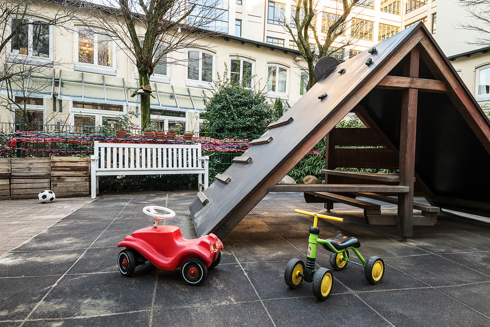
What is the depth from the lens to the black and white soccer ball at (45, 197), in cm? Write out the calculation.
Opposite edges: (37, 196), (55, 196)
Actual span across the line of sight ≈ 34.3 cm
Apparent span = 55 - 37 = 18 px
Focal length ≈ 290 px
Depth = focal length · actual span / apparent span = 290 · 34.3 / 18 = 552.6 cm
